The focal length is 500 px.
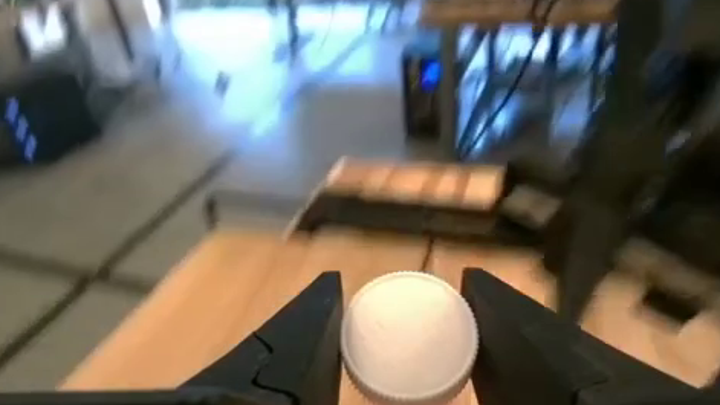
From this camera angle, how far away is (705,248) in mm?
212

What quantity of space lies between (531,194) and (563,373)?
0.203 meters

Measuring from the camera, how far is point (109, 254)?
2055mm

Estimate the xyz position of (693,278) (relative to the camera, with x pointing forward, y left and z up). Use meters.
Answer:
(0.217, -0.146, -0.034)

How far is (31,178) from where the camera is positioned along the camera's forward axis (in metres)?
2.778

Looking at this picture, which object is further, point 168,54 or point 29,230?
point 168,54

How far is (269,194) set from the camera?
2.332 m

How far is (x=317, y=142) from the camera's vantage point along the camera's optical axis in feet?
9.009

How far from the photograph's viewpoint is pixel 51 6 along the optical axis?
318.6 cm

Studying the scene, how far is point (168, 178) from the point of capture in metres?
2.586

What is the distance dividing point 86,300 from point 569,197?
1.973 meters

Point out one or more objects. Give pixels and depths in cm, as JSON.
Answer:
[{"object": "round white cap", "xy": [408, 349], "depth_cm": 8.9}]

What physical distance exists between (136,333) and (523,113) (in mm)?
2495

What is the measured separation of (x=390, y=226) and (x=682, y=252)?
0.453 meters

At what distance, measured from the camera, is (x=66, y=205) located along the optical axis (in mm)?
2460

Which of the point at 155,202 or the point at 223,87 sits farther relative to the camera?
the point at 223,87

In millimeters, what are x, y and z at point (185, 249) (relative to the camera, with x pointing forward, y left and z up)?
(2026, 719, -196)

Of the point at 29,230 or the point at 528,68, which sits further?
the point at 528,68
